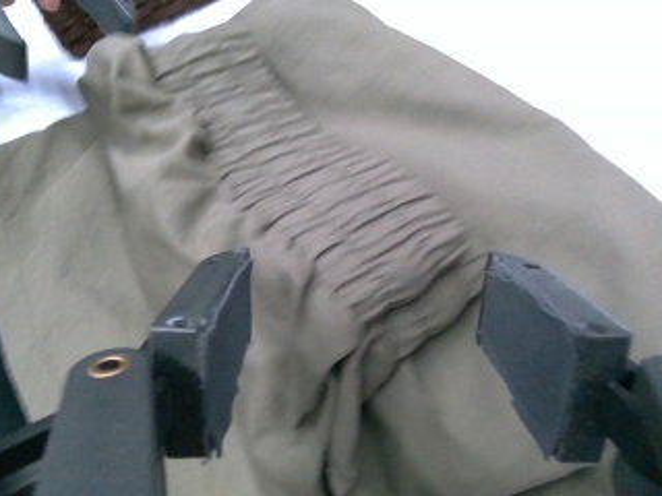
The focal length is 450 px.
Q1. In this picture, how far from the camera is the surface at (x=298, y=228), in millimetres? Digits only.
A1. 196

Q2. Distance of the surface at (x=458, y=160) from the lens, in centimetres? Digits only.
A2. 22

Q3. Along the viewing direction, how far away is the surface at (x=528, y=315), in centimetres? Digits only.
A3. 8

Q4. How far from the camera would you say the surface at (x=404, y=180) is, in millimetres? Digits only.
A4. 208

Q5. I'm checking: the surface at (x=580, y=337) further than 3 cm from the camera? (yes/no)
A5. yes

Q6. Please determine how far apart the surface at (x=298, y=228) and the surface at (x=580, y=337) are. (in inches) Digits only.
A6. 5

